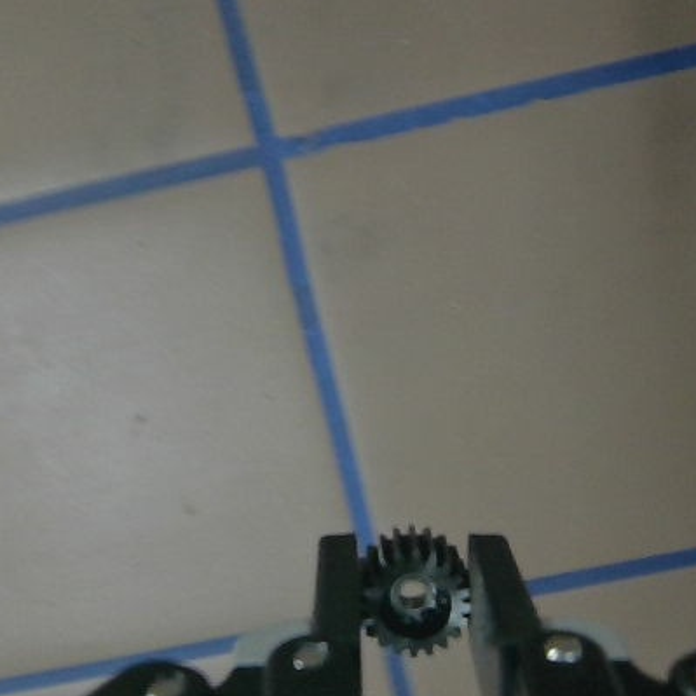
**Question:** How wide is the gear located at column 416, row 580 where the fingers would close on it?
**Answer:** Approx. 1.8cm.

